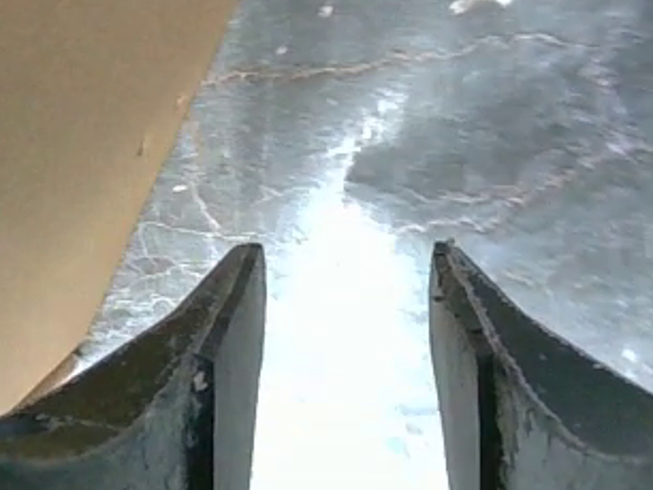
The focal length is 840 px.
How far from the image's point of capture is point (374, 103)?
162mm

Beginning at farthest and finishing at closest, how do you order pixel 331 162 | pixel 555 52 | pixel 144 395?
pixel 331 162 > pixel 555 52 > pixel 144 395

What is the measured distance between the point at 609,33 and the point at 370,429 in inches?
3.95

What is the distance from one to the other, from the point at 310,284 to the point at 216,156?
34 millimetres

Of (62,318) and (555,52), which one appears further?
(62,318)

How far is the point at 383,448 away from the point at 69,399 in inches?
4.55

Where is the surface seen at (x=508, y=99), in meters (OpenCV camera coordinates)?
(0.034, -0.027, 0.152)

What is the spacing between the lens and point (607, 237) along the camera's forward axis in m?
0.155

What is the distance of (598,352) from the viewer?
0.164m

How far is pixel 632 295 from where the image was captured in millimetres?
157

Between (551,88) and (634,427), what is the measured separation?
3.48 inches

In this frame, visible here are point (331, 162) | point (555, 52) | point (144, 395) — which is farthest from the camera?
point (331, 162)

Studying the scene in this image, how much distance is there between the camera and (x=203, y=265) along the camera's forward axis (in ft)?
0.628

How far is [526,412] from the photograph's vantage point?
7.9 centimetres

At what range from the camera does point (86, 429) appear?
0.253 feet

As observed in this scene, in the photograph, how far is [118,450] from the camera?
6.7cm

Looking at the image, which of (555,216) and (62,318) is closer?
(555,216)

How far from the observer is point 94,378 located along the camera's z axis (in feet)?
0.304

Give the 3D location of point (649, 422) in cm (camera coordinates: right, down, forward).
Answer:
(2.9, 1.6, 7.5)

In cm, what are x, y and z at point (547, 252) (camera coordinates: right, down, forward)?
(4.3, 0.1, 16.0)

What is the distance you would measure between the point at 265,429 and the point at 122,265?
51 millimetres

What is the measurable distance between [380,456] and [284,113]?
8.0cm

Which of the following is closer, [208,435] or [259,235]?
[208,435]
